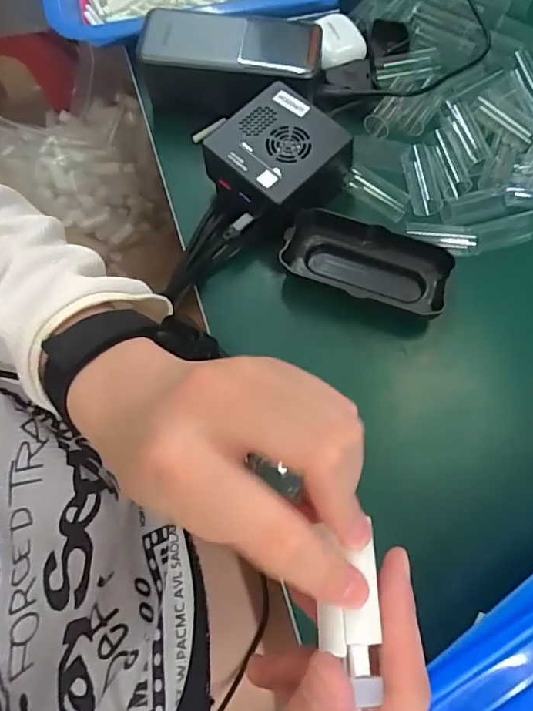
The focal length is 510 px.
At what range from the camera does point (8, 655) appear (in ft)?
0.905

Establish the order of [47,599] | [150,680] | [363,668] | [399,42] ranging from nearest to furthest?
[363,668]
[47,599]
[399,42]
[150,680]

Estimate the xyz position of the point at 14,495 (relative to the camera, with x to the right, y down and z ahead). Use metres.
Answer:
(-0.133, 0.074, 0.297)

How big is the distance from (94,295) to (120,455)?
0.286 feet

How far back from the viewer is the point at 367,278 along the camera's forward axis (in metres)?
0.357

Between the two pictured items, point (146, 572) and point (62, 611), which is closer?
point (62, 611)

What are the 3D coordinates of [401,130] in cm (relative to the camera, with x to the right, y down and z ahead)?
(10.9, -17.8, 38.4)

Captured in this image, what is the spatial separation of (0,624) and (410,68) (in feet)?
1.493

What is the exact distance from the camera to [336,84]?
1.260 feet

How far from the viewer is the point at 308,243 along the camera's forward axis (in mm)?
355

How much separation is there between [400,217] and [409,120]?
3.37 inches

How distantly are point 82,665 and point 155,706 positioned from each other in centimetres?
12.5

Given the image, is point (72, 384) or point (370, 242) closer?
point (72, 384)

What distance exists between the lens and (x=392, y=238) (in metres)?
0.337

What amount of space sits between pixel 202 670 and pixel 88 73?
84.6 centimetres

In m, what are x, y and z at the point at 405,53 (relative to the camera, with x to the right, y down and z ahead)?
(0.114, -0.245, 0.391)

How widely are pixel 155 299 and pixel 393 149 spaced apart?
22.0 centimetres

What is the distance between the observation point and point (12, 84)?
47.48 inches

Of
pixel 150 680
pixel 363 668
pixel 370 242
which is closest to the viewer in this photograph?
pixel 363 668

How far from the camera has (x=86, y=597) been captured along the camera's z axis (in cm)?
35.0

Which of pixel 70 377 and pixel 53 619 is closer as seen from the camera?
pixel 70 377

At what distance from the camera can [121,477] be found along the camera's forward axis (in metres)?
0.209

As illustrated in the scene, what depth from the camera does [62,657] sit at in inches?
12.72
